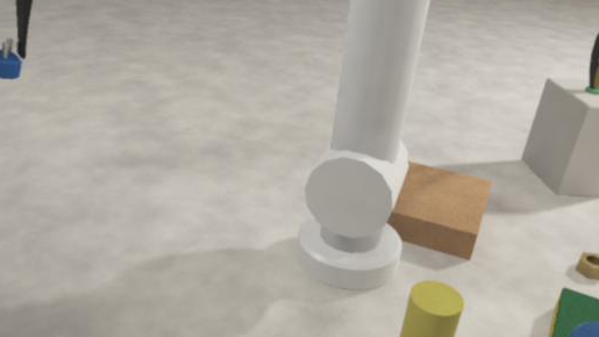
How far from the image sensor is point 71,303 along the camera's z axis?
0.558 metres

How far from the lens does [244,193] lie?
2.572 feet

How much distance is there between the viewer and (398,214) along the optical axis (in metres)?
0.693

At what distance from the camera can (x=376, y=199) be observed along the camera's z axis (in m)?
0.559

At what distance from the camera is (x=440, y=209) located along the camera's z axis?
709 mm

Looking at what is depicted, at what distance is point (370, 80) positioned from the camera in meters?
0.527

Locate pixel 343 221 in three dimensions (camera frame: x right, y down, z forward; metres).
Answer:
(0.047, 0.056, 0.582)

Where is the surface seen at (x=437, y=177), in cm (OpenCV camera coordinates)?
(19.6, 1.3, 78.9)

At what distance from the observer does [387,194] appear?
0.553 metres

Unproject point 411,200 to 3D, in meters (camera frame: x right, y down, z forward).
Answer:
(0.146, 0.043, 0.724)

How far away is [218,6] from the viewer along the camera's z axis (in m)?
1.829

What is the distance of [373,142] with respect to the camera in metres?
0.554
